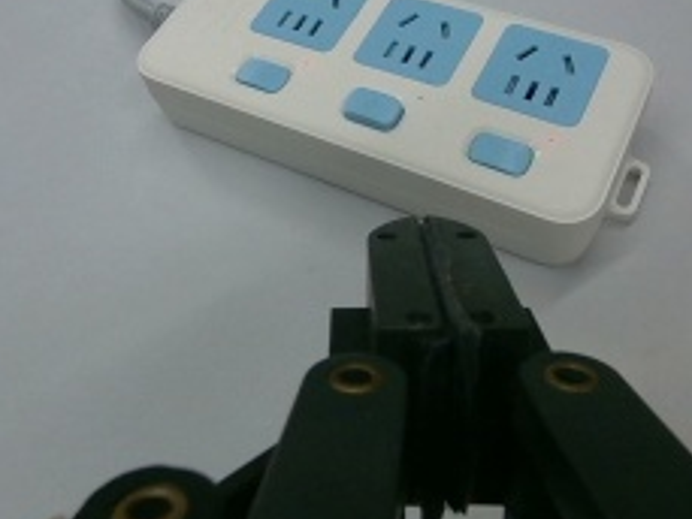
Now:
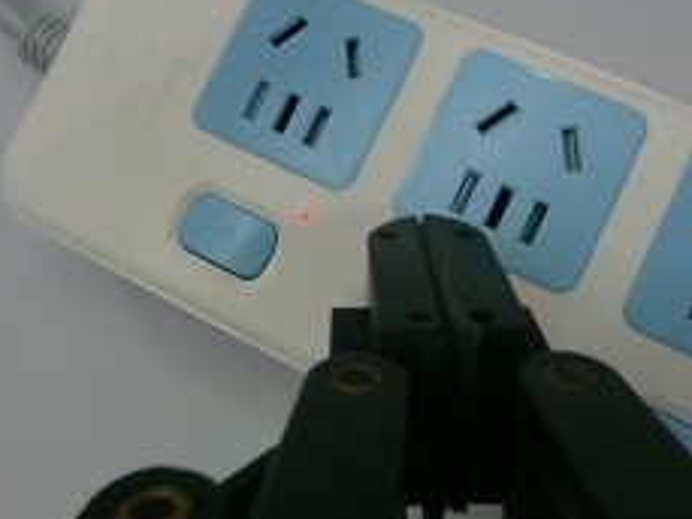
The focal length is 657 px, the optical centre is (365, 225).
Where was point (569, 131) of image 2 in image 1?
[444, 23]
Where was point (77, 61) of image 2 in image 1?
[188, 8]
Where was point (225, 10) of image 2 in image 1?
out of view
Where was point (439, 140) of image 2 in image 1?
[378, 30]
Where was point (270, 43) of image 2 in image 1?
out of view
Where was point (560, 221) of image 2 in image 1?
[439, 57]
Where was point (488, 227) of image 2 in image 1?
[402, 62]
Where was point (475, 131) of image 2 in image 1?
[397, 26]
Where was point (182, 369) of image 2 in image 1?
[221, 190]
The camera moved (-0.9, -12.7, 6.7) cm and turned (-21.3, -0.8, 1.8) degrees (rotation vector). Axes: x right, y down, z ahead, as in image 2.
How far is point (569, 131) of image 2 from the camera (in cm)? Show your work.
In image 1: (444, 23)
Lens distortion: small
With the camera's turn undone = (444, 23) rotated by (21.3, 0.8, -1.8) degrees = (460, -300)
Shift in y = -300 − 131 = -431 px
Pixels from centre = -300 − 225 = -525 px
Depth = (focal length × move down − pixels from centre × move ahead) / shift = (657 × (-12.7) − (-525) × 6.7) / (-431) = (-8343.9 − (-3517.5)) / (-431) = -4826.4 / (-431) = 11.2 cm
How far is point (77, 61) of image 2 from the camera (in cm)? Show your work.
In image 1: (188, 8)
Lens distortion: small
With the camera's turn undone = (188, 8) rotated by (21.3, 0.8, -1.8) degrees = (146, -309)
Shift in y = -309 − 61 = -370 px
Pixels from centre = -309 − 225 = -534 px
Depth = (focal length × move down − pixels from centre × move ahead) / shift = (657 × (-12.7) − (-534) × 6.7) / (-370) = (-8343.9 − (-3577.8)) / (-370) = -4766.1 / (-370) = 12.9 cm
